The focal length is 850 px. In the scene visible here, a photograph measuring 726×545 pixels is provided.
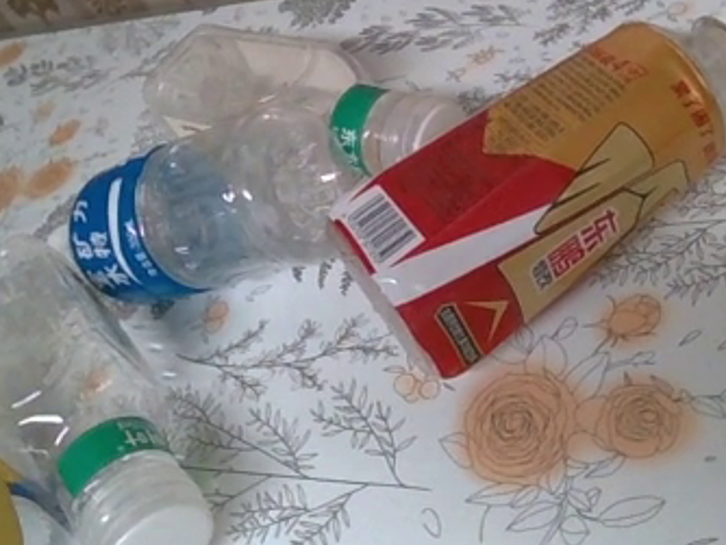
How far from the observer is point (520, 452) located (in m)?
0.294

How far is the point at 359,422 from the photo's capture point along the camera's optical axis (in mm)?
327

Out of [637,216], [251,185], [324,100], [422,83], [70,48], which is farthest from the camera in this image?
[70,48]

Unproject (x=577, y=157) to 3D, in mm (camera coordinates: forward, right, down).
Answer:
(279, 72, -39)

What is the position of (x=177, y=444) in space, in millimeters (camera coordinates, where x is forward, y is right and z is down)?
(356, -74, 68)

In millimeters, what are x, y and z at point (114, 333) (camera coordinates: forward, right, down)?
(354, -100, 24)

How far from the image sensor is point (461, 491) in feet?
0.965

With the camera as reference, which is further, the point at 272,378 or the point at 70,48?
the point at 70,48

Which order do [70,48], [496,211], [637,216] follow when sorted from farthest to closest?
[70,48] → [637,216] → [496,211]

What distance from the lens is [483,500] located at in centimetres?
29.0

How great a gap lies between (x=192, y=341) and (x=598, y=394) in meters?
0.181

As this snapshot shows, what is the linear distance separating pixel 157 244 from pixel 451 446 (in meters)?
0.143

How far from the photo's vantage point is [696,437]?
0.271 metres

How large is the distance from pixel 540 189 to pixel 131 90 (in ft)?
1.104

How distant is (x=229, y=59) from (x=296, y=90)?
5.8cm

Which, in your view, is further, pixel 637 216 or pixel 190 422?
pixel 190 422

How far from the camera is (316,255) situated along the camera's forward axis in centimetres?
35.6

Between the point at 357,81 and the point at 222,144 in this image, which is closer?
the point at 222,144

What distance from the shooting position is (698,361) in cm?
28.5

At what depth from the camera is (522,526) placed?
0.279 metres

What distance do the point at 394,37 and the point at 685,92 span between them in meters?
0.210

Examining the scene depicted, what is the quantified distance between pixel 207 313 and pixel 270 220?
0.242ft

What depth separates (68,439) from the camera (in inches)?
12.61
